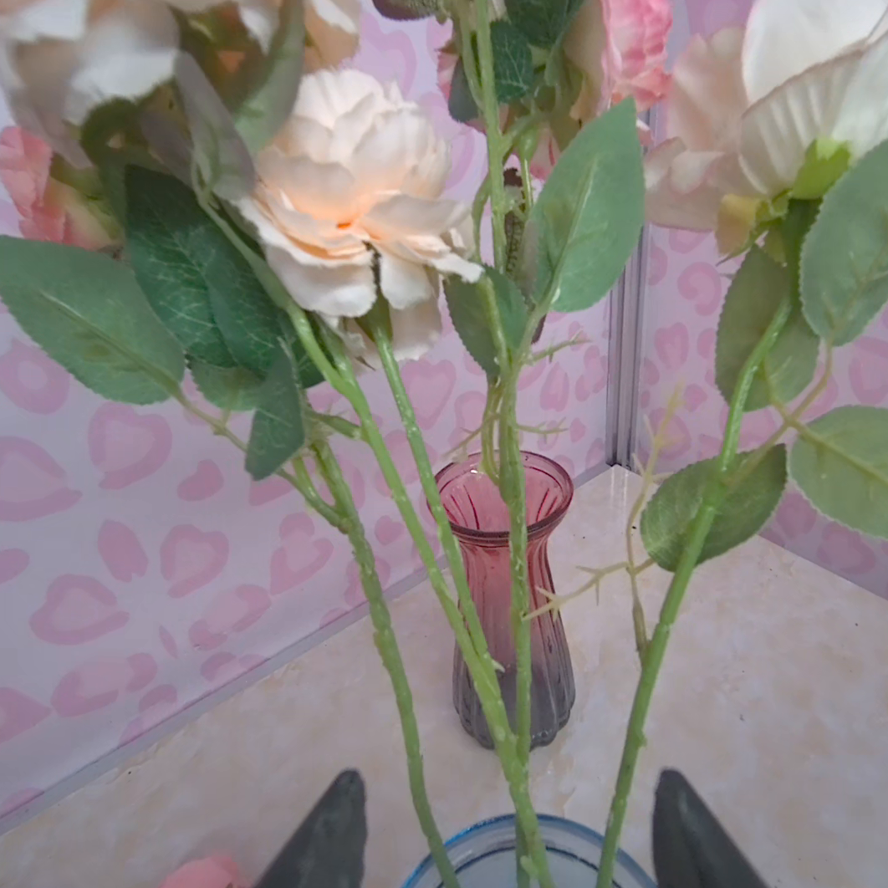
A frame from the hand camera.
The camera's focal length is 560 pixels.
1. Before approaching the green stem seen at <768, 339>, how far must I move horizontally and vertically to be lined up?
Right: 7.8 cm, up: 4.9 cm.
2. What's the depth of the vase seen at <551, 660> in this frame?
Approx. 43.7 cm.
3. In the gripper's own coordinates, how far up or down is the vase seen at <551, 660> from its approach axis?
Down: 22.5 cm.
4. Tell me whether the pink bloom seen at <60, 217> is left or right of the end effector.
Left.
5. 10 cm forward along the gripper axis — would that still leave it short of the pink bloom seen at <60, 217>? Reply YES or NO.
YES.
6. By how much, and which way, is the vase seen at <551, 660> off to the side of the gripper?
Right: 4.0 cm.
